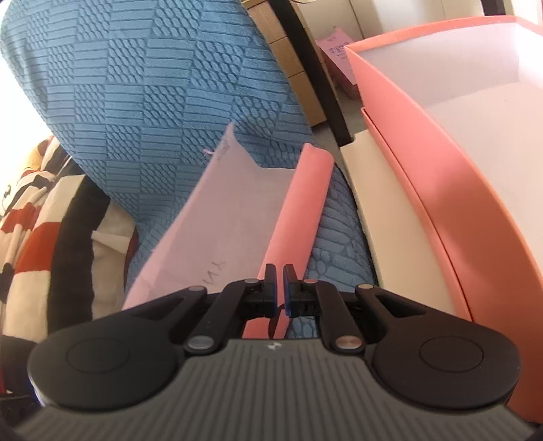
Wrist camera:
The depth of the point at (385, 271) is 19.8cm.
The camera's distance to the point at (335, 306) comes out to 7.5cm.
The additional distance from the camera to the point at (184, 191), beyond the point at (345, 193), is 10.5cm.
